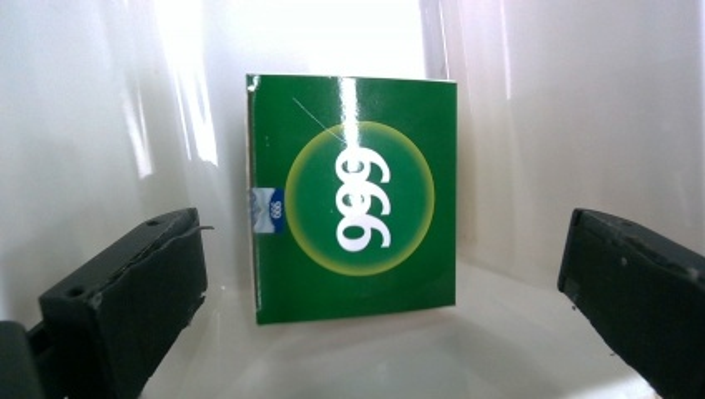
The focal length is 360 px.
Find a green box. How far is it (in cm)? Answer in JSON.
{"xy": [351, 137], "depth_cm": 13.0}
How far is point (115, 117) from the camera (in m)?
0.183
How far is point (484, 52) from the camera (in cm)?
21.9
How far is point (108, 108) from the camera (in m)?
0.182
